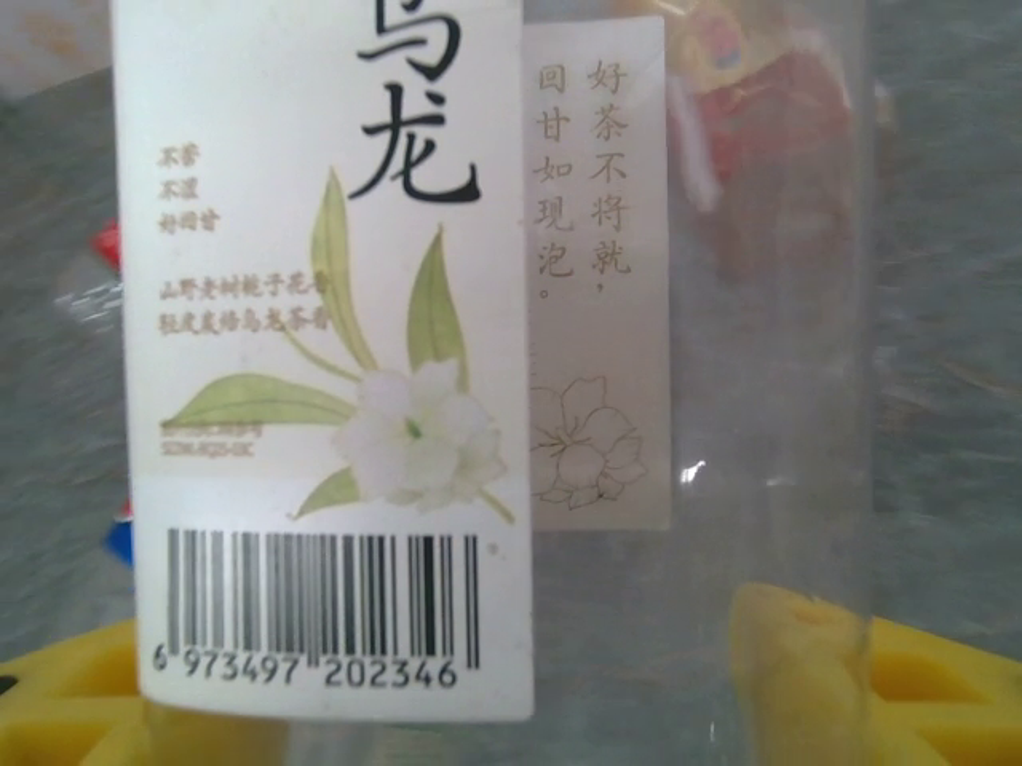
the barcode long side:
2.6 cm
the barcode grip opening:
1.0 cm
depth to the barcode:
5.0 cm
